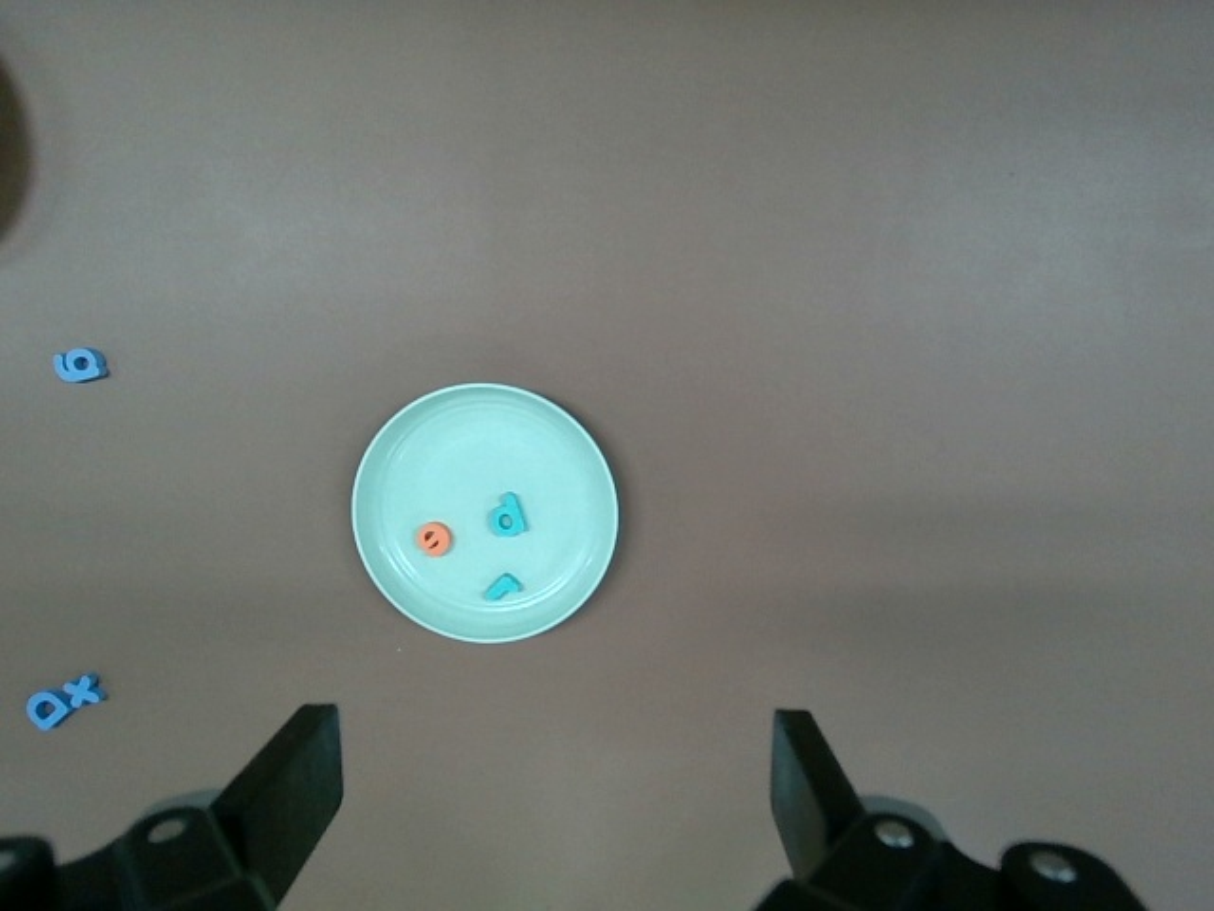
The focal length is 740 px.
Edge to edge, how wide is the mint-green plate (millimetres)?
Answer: 198 mm wide.
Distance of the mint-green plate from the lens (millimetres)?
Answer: I'd estimate 558 mm.
